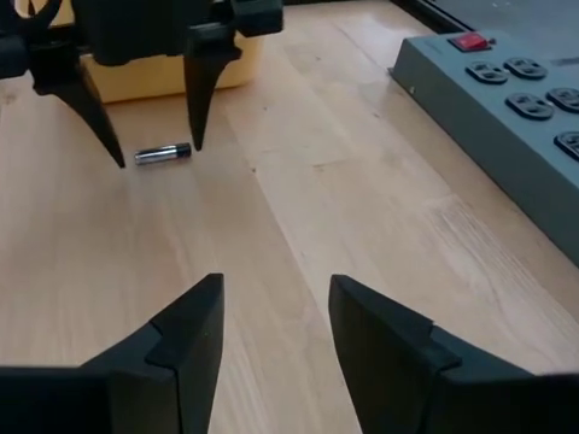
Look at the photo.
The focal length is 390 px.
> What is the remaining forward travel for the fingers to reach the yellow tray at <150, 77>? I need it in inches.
The yellow tray at <150, 77>: 9.9 inches.
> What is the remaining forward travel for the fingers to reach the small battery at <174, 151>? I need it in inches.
The small battery at <174, 151>: 8.0 inches.
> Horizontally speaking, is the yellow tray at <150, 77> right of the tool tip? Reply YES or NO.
NO
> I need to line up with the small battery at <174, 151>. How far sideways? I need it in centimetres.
For the small battery at <174, 151>: 6.4 centimetres to the left.
